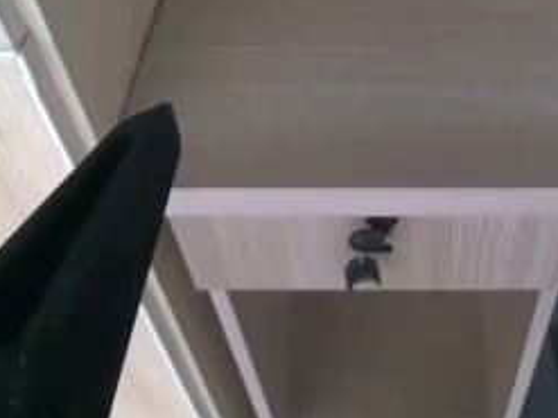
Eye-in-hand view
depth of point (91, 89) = 46.4 cm
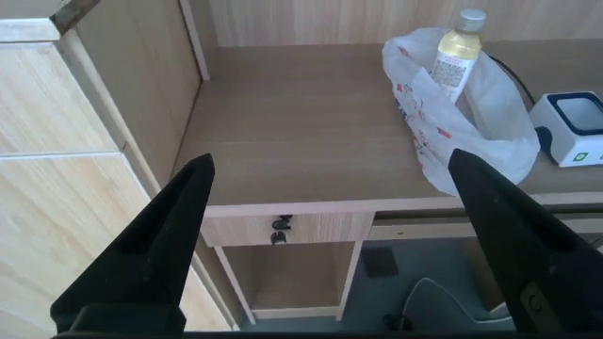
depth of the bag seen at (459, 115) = 41.0 cm
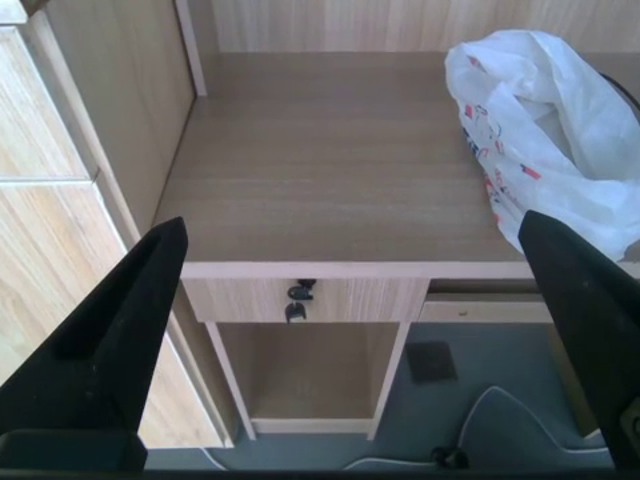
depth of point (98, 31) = 36.2 cm
